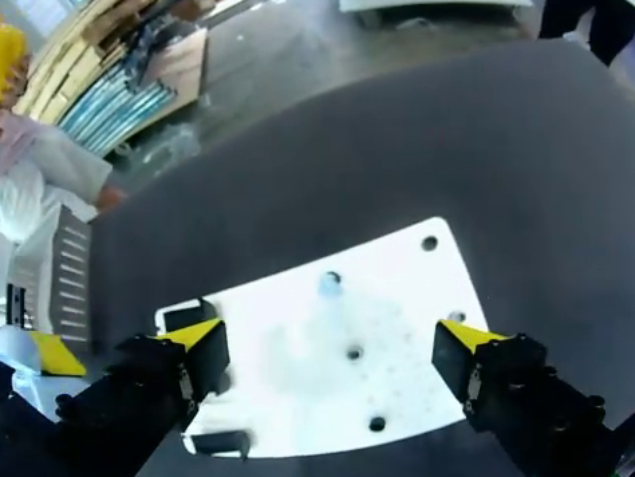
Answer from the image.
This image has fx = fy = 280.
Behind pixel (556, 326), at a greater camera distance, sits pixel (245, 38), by 148.3cm.
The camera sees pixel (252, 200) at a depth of 27.5cm.
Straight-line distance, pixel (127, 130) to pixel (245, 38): 105.7cm.
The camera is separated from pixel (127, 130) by 134.9cm.
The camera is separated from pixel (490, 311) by 18.4cm.
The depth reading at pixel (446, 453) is 15.9cm.
